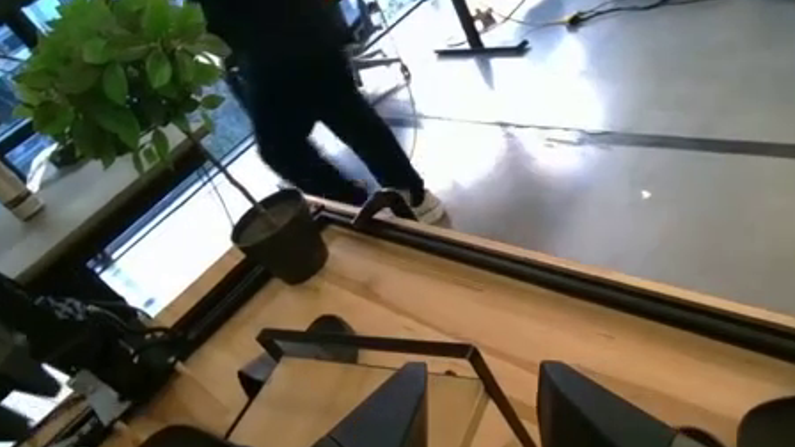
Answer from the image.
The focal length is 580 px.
- Give your best guess for how wide the dark pot at (279, 242) is. Roughly is fine.
- About 114 mm
- i need the depth for the dark pot at (279, 242)
Roughly is fine.
- About 776 mm
